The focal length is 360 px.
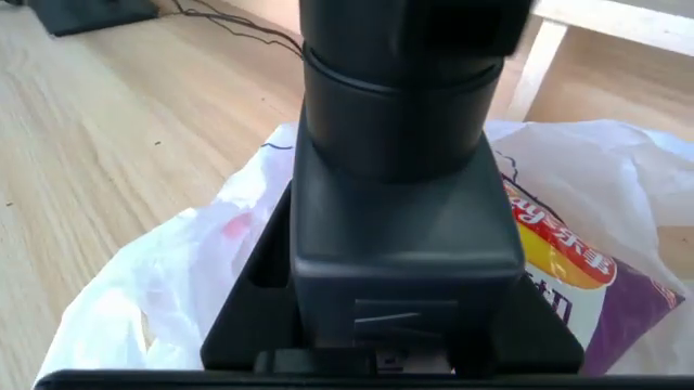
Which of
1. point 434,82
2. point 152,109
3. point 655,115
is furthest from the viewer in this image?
point 152,109

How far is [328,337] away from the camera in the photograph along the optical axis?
75 millimetres

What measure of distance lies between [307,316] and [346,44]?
2.00 inches

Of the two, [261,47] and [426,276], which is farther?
[261,47]

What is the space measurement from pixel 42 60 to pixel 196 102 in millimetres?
257

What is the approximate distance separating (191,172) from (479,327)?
32.5 centimetres

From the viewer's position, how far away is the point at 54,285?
250 mm

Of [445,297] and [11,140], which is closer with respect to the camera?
[445,297]

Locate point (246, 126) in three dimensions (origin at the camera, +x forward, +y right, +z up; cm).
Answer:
(40.0, -11.3, 7.9)

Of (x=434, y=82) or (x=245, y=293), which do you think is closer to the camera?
(x=434, y=82)

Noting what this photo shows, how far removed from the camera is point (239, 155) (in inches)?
14.32

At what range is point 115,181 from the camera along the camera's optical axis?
0.33m

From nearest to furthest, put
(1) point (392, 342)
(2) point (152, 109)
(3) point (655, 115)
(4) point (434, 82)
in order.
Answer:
(4) point (434, 82) < (1) point (392, 342) < (3) point (655, 115) < (2) point (152, 109)

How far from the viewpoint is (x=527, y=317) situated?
7.5 centimetres

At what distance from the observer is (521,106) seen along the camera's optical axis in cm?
28.7

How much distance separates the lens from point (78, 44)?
1.717 feet

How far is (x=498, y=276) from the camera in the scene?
62mm

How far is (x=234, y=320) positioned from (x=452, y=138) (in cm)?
5.6

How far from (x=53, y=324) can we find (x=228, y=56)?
413mm

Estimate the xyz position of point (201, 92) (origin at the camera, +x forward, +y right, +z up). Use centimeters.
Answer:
(44.7, -18.4, 13.1)

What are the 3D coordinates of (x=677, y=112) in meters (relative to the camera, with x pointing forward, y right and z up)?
(0.289, 0.273, 0.069)

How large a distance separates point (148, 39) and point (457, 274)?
642mm

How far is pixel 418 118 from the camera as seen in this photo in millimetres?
60
